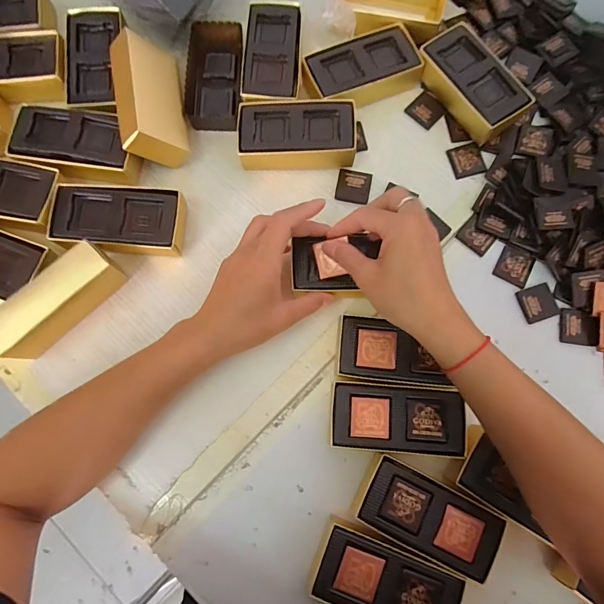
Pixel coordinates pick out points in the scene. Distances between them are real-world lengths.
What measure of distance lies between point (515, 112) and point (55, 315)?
18.38 inches

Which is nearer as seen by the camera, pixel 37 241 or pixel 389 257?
pixel 389 257

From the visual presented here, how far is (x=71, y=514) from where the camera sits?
3.392 feet

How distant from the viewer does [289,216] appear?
309 millimetres

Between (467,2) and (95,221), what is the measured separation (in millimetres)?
480

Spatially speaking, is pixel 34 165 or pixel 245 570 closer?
pixel 245 570

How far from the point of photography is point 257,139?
39.3 centimetres

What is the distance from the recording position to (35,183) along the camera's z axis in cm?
37.3

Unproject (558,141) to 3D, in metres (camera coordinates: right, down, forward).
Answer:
(0.273, -0.169, 0.422)

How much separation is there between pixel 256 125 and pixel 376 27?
6.64 inches

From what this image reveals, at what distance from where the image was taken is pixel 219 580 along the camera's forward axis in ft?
1.039

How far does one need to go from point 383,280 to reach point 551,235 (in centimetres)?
21.4

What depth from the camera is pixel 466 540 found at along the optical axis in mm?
301

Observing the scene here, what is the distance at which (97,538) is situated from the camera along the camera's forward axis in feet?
3.393

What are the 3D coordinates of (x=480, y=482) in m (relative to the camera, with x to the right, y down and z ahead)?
(0.146, 0.148, 0.310)

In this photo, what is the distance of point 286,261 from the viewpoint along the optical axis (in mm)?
358

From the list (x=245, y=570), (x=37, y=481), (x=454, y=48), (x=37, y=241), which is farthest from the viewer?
(x=454, y=48)

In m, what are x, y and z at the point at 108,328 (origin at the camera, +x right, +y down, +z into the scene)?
(-0.183, 0.026, 0.372)

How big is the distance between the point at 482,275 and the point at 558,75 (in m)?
0.245

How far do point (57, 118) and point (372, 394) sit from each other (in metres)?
0.390

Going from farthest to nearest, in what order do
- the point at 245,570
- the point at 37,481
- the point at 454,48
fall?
the point at 454,48 → the point at 245,570 → the point at 37,481

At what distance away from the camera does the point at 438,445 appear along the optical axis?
1.054 ft

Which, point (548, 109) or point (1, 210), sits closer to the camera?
point (1, 210)
